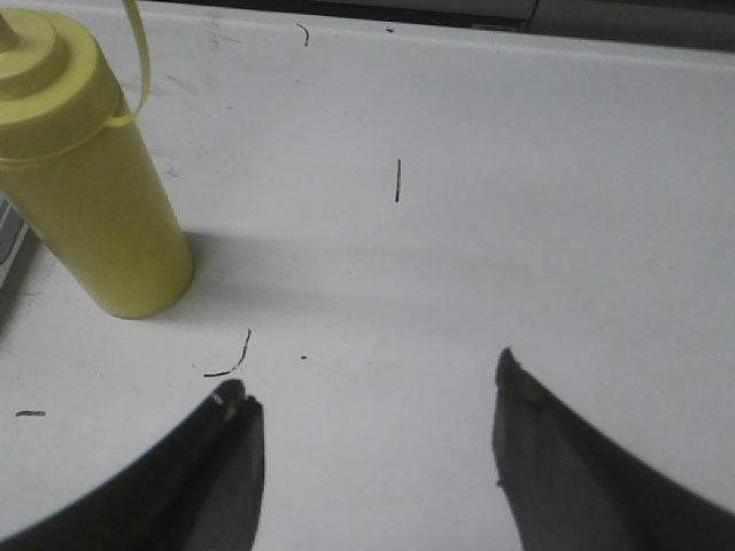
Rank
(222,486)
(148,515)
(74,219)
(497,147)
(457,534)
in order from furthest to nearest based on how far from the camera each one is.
1. (497,147)
2. (457,534)
3. (74,219)
4. (222,486)
5. (148,515)

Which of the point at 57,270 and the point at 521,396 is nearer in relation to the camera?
the point at 521,396

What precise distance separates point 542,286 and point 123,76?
13.48 inches

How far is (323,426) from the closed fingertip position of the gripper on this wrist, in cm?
20.5

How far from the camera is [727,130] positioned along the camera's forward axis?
440mm

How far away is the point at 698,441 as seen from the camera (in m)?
0.32

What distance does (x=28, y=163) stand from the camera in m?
0.21

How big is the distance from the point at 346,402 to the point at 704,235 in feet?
0.89

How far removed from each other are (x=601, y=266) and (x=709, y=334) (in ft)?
0.24

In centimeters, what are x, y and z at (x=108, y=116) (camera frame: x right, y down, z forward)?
(-9.9, -5.6, 22.0)

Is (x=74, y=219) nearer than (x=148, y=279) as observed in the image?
Yes

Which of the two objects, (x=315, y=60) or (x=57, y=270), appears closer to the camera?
(x=57, y=270)

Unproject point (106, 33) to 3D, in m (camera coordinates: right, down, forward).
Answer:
(-0.205, -0.182, 0.454)

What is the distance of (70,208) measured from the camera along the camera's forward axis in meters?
0.24

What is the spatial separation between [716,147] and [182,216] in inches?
15.50

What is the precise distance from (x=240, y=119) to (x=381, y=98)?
0.356 ft

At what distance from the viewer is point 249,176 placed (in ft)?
1.29

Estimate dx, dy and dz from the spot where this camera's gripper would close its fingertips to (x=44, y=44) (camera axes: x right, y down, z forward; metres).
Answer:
(-0.116, -0.109, 0.085)

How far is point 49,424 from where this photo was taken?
0.30 metres

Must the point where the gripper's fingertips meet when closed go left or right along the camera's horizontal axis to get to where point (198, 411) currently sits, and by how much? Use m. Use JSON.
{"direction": "left", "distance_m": 0.031}

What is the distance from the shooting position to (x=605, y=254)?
0.38 meters

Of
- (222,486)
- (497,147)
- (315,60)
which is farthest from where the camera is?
(315,60)

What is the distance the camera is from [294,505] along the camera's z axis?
0.954ft

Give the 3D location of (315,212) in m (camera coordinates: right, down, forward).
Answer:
(-0.033, -0.033, 0.381)

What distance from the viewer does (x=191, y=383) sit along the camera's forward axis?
12.56 inches

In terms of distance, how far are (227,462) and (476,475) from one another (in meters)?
0.24

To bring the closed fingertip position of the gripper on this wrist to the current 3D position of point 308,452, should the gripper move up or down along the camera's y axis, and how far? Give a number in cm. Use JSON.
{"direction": "down", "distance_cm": 7.0}
